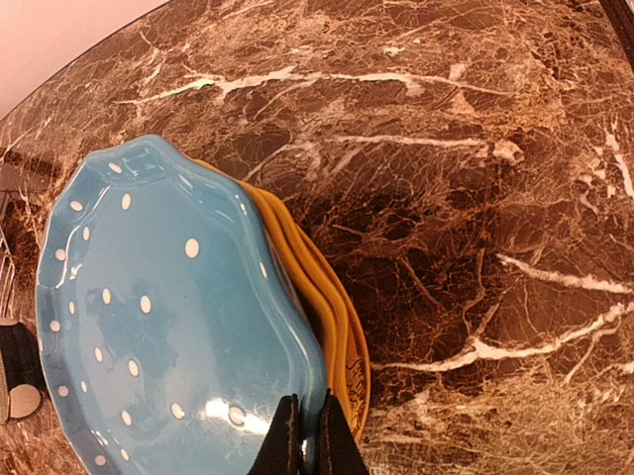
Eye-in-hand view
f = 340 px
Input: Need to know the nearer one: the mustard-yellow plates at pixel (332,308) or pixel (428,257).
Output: The mustard-yellow plates at pixel (332,308).
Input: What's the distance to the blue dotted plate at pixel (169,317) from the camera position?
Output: 126 mm.
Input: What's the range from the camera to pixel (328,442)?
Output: 67 mm.
